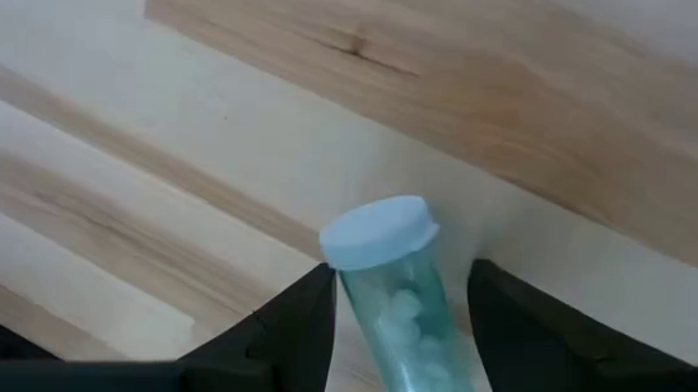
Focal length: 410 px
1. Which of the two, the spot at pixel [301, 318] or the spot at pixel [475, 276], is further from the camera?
spot at pixel [475, 276]
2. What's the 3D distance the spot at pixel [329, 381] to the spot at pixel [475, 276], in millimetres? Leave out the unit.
69
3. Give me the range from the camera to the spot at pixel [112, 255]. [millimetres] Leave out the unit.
148
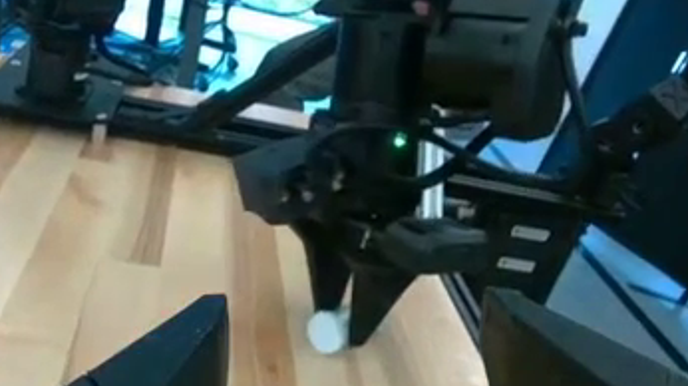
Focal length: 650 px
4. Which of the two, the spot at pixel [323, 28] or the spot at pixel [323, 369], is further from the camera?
spot at pixel [323, 28]
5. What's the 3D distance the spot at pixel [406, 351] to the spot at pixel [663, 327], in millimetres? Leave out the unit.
2467
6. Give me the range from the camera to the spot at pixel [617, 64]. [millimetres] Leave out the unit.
3106
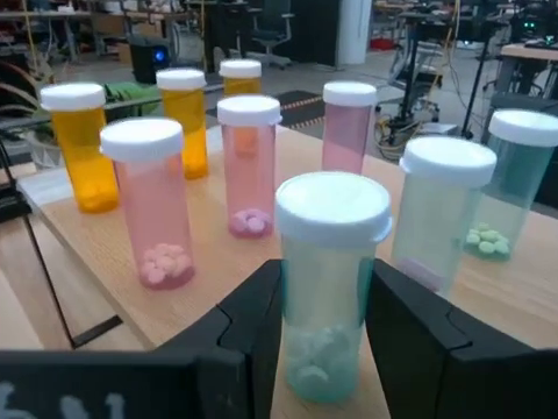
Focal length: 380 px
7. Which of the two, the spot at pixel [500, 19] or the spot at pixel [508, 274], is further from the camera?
spot at pixel [500, 19]
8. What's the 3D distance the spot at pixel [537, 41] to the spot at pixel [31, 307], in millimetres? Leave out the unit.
3195
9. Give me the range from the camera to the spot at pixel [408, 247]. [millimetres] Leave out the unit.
130
